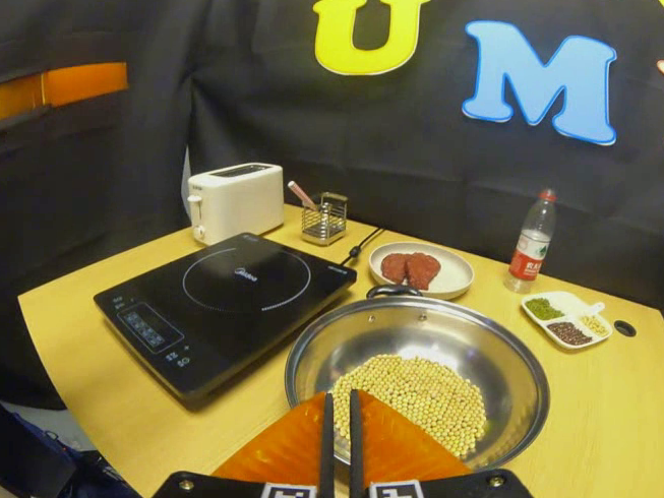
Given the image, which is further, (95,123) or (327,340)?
(95,123)

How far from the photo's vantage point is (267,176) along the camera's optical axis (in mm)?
713

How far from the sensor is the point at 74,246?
1000 millimetres

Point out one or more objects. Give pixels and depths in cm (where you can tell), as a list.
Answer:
- water bottle (532, 244)
- steel pot (495, 366): 34.4 cm
- small wire basket (325, 219)
- black induction cooktop (226, 300): 43.2 cm
- white toaster (236, 201): 65.1 cm
- wooden table (627, 437)

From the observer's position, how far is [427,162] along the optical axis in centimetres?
71.5

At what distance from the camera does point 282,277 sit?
49.8 cm

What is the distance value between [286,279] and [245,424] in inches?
10.08

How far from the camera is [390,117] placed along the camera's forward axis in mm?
719

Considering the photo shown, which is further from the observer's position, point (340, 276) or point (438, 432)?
point (340, 276)

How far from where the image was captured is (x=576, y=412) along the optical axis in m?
0.28

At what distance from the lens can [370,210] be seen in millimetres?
838

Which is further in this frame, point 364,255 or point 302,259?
point 364,255

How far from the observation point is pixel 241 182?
649 millimetres

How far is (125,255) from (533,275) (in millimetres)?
864

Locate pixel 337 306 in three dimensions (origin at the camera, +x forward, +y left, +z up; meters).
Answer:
(0.509, -0.008, -0.104)

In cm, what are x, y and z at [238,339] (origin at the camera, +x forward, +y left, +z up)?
(36.0, 11.1, -12.1)

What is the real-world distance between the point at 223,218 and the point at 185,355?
378mm

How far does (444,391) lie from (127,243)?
1.21m
